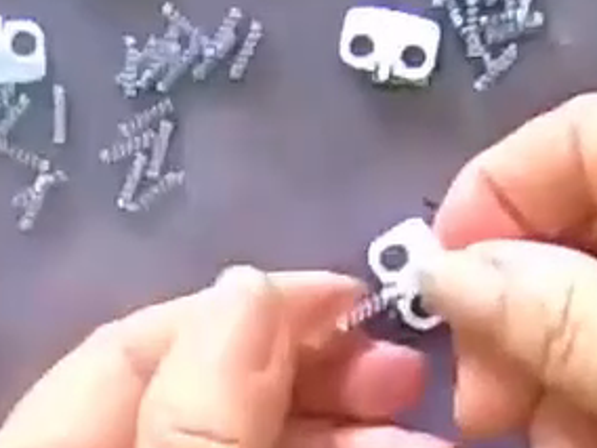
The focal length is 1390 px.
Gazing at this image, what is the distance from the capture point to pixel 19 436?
0.24 meters

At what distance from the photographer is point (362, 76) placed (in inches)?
10.61

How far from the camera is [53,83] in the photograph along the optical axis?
273mm

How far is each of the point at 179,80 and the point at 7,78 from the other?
0.111 feet

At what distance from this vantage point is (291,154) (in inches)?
10.70

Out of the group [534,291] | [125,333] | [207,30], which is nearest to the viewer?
[534,291]

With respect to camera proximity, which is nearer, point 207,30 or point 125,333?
point 125,333

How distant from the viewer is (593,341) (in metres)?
0.21

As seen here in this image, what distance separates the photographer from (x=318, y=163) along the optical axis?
27.2 cm

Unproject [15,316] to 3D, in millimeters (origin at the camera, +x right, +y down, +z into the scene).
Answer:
(-56, 18, 276)

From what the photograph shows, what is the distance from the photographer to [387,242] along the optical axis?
24.1cm

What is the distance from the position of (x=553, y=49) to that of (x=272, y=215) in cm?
6.4

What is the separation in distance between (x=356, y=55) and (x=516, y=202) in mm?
51

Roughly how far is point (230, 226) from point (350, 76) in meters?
0.04

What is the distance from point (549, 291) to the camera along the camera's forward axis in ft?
0.73

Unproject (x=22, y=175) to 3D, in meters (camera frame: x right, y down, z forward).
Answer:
(-0.054, -0.010, 0.275)

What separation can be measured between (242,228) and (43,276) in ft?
0.13

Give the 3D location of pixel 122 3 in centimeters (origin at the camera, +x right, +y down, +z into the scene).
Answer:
(-3.4, -4.3, 27.1)

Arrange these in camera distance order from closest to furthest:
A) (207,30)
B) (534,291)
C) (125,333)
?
(534,291), (125,333), (207,30)

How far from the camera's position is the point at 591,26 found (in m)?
0.27

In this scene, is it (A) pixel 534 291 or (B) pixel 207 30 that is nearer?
(A) pixel 534 291

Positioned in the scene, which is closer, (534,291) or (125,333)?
(534,291)

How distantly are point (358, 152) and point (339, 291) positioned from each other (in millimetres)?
34
